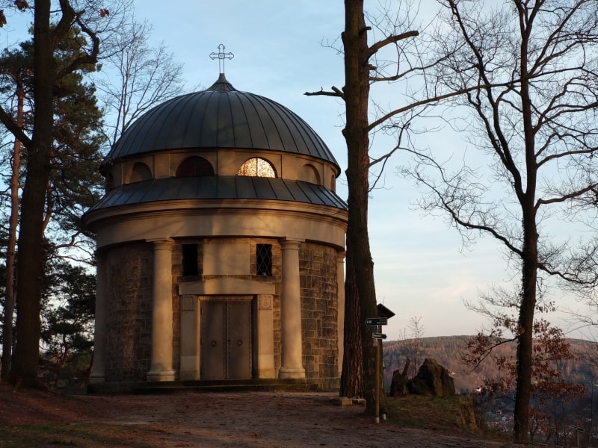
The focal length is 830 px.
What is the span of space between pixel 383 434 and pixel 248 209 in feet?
38.2

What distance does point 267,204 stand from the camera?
2297 centimetres

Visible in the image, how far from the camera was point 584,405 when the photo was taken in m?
49.7

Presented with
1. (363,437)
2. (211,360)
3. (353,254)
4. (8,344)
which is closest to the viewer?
(363,437)

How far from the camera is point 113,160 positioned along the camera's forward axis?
2108cm

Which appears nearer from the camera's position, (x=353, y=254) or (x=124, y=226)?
(x=353, y=254)

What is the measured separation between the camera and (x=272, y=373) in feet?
74.4

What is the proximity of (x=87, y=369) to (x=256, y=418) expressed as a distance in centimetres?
2583

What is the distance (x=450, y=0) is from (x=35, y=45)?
888 centimetres

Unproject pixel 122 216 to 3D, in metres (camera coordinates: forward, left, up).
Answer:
(23.50, 4.96, 0.20)

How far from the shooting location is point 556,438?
23.7 metres

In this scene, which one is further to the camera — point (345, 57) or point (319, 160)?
point (319, 160)

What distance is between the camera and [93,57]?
1805 centimetres

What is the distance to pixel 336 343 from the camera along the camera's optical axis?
965 inches

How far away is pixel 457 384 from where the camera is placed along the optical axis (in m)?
62.9

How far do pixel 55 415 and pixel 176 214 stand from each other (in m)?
9.92

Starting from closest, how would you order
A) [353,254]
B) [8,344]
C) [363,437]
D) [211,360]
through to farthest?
[363,437]
[353,254]
[211,360]
[8,344]

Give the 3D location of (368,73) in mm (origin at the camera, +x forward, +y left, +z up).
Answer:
(15438, -1293, 2787)

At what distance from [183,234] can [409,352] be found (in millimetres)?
17195

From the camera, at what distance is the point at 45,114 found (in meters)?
16.6

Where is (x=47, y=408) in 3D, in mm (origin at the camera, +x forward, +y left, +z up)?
(14000, 4220, -3104)

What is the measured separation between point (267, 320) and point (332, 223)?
370 cm

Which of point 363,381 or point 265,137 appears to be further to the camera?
point 265,137
